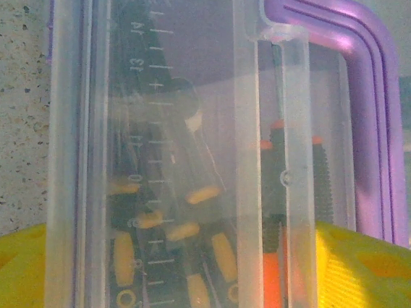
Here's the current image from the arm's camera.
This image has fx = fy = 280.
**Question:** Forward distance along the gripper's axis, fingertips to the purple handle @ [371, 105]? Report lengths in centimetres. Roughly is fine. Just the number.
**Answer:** 6

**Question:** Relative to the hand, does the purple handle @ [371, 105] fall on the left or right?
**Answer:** right

